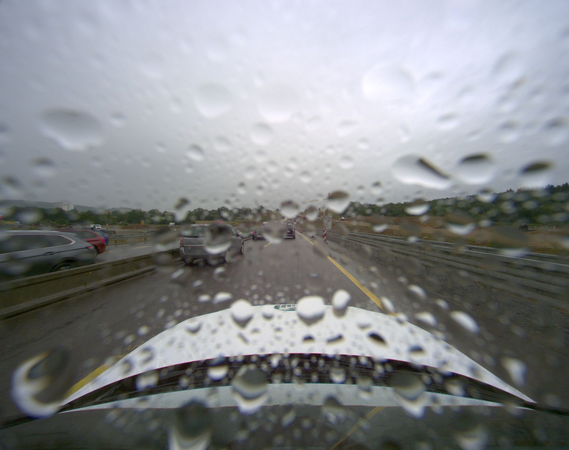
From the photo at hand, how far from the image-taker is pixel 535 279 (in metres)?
3.26

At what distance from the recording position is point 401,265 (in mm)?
8136

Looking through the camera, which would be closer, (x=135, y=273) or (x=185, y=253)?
(x=135, y=273)

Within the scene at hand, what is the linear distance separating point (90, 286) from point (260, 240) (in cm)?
1706

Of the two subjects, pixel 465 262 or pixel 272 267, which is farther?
pixel 272 267

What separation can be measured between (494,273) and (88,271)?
8.60 meters

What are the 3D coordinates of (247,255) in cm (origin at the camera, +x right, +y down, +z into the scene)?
(-211, 161, 1088)

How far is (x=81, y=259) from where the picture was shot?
16.5 feet

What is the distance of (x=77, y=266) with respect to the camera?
18.5ft

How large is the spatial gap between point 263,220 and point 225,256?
47.6 feet

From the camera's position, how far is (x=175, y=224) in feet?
24.8

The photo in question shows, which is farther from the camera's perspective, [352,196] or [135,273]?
[352,196]

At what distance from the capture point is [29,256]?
4.56m

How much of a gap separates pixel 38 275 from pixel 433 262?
380 inches

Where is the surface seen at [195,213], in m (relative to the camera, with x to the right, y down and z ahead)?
(-3.34, -0.35, 7.61)

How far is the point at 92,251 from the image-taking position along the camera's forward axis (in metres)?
5.14

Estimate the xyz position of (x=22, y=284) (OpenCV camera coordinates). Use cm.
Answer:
(-474, 108, 380)

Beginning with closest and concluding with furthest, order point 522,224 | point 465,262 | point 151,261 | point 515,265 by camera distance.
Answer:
point 515,265 < point 465,262 < point 151,261 < point 522,224

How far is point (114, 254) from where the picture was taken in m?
6.31

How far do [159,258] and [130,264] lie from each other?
146 centimetres

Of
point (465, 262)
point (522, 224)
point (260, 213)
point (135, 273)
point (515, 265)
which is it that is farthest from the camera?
point (522, 224)

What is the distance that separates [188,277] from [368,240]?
345 inches

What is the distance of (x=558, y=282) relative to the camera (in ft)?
9.84
